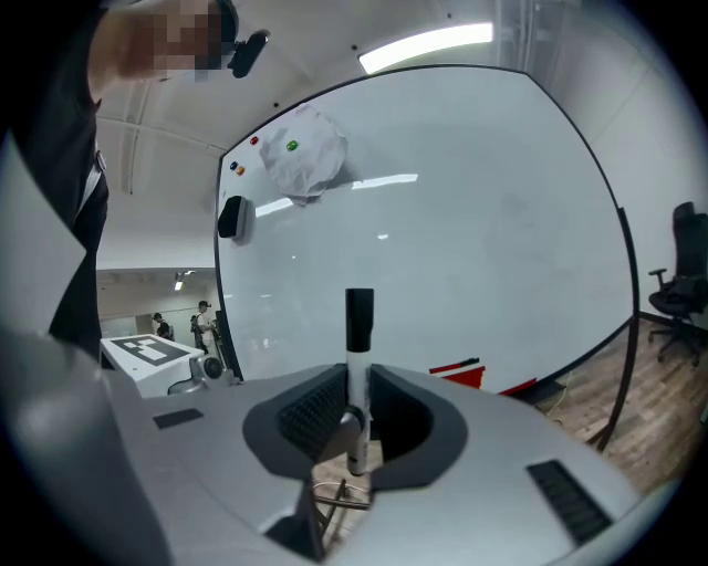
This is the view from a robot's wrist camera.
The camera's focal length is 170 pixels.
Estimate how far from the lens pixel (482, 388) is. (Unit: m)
Around 0.240m

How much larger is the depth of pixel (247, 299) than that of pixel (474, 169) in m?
Around 0.128m

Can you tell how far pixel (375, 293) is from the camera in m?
Around 0.301m

